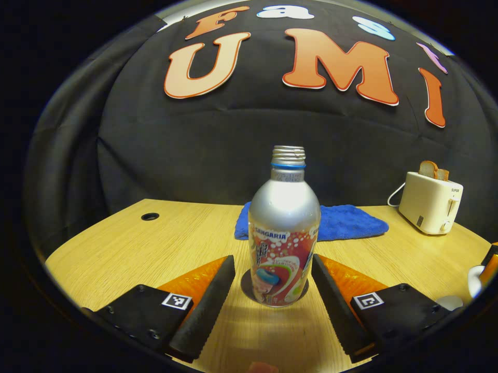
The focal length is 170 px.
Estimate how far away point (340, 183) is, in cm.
43.5
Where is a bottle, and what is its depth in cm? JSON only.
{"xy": [284, 209], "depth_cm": 10.6}
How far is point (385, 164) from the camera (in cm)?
41.9
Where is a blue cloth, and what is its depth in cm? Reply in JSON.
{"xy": [346, 223], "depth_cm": 32.1}
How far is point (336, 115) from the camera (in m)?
0.358
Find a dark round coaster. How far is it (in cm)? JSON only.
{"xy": [245, 283], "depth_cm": 18.2}
